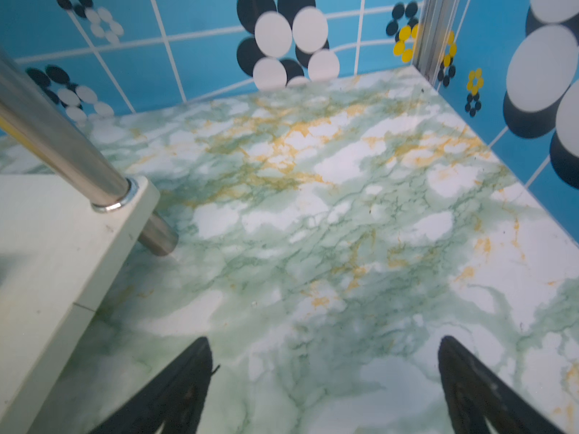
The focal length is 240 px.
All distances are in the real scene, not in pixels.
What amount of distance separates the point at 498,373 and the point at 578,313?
0.079 meters

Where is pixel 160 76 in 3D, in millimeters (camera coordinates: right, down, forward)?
(-195, -204, 403)

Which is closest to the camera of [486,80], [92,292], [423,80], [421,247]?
[92,292]

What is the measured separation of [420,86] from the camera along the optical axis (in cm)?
32.6

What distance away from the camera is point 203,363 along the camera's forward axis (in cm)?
9.6

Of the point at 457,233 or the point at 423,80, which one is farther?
the point at 423,80

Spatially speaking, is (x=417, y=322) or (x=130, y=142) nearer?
(x=417, y=322)

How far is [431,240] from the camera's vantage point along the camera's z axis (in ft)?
0.646

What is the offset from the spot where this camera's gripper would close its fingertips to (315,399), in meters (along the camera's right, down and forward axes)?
(0.004, 0.060, 0.061)

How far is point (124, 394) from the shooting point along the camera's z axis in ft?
0.597

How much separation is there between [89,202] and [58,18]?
31.4 cm

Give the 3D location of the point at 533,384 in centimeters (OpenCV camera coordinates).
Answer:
(15.3, 10.0, 13.3)

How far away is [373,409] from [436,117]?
30.4 centimetres

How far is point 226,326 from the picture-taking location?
193mm

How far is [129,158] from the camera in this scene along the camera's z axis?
1.093 feet

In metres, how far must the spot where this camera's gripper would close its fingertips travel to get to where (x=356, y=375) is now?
0.086

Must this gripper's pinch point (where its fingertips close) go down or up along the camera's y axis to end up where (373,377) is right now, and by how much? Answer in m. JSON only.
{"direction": "down", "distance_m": 0.050}

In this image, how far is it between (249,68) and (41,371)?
39.8 cm

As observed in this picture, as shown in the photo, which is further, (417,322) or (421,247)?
(421,247)

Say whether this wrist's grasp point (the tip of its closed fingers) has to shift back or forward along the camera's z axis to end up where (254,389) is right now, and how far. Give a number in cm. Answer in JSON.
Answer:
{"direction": "forward", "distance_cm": 7.2}

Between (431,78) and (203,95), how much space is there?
0.390m

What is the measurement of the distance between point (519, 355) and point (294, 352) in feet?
0.493

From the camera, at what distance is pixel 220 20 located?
0.354m

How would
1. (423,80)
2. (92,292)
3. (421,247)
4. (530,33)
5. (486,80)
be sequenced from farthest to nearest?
1. (423,80)
2. (486,80)
3. (530,33)
4. (421,247)
5. (92,292)

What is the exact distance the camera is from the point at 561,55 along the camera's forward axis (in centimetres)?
20.2

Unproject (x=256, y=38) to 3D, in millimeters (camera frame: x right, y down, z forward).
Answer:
(-47, -253, 371)

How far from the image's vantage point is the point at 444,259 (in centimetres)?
18.6
